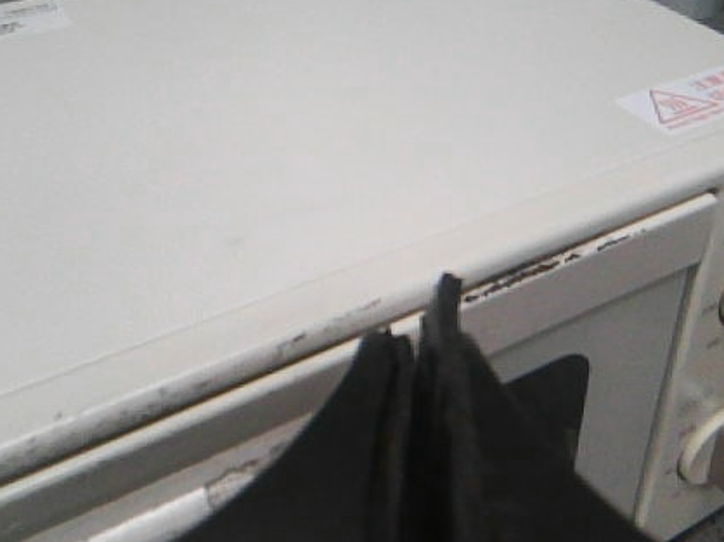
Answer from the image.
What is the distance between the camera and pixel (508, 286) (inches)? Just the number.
7.5
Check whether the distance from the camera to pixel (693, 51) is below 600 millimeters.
yes
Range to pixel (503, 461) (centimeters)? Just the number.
8.5
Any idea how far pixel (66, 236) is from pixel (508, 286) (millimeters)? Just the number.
99
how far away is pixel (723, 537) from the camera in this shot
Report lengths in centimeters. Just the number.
35.5
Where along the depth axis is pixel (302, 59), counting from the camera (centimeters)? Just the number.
26.0
